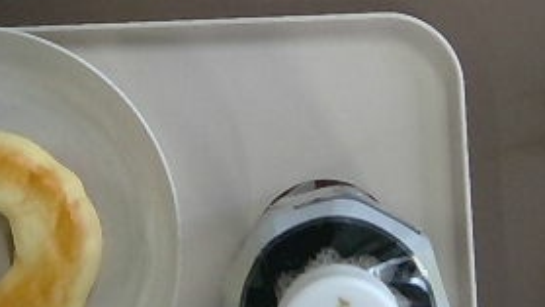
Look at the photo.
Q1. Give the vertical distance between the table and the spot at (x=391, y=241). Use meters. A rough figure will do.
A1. 0.18 m

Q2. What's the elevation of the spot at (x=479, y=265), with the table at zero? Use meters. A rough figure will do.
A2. 0.00 m

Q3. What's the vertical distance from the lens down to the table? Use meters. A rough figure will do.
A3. 0.42 m

